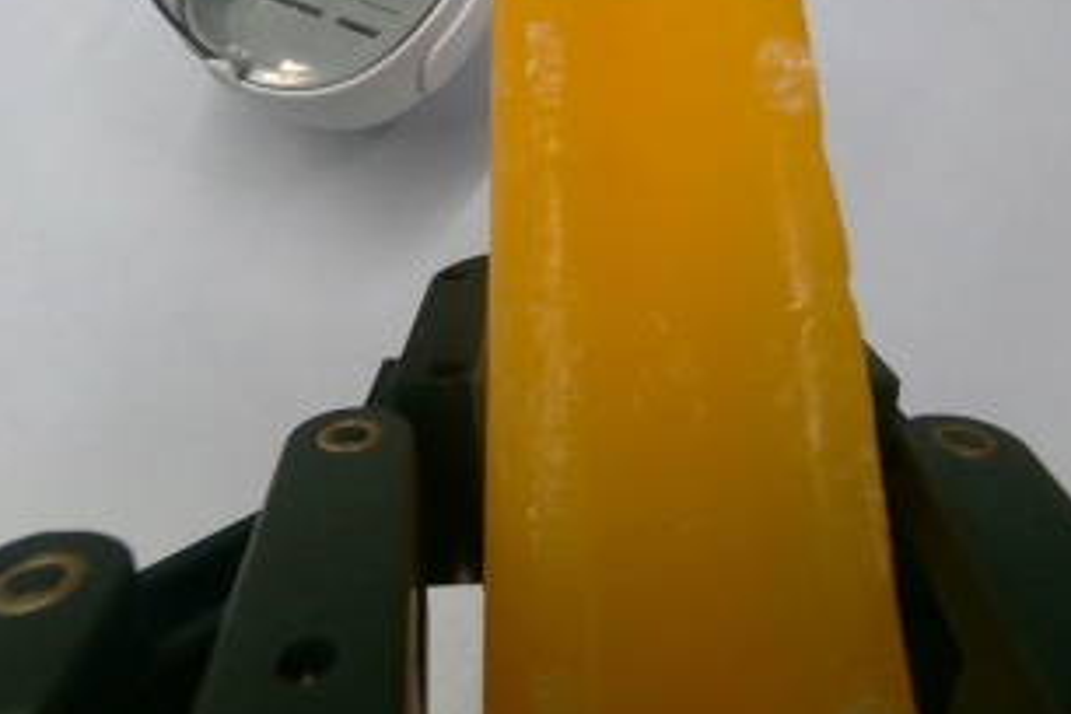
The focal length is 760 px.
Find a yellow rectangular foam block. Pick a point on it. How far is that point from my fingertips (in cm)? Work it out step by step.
Where the fingertips would meet: at (597, 307), depth ≈ 10.8 cm
Yellow rectangular foam block: at (694, 638), depth ≈ 6.6 cm
Forward = object depth − fingertip depth = 6.6 − 10.8 = -4.2 cm
Right of the fingertips ≈ 0.7 cm
Down from the fingertips ≈ 3.0 cm
Straight-line distance = √(forward² + right² + down²) = √((-4.2)² + 0.7² + 3.0²) = 5.2 cm
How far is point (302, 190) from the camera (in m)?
0.24
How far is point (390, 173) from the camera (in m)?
0.24
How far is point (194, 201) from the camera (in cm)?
23.7
